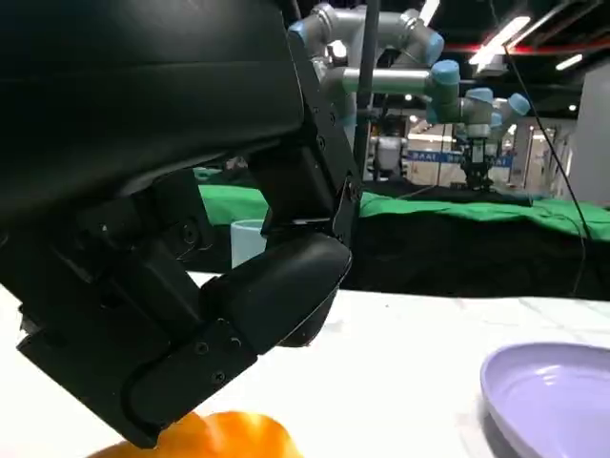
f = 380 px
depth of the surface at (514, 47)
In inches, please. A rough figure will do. ~205 in
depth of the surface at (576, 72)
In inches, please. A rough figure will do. ~205 in
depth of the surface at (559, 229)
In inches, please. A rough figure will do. ~28 in
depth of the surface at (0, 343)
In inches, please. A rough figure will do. ~12 in
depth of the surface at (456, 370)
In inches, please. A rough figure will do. ~12 in
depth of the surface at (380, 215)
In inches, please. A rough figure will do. ~29 in
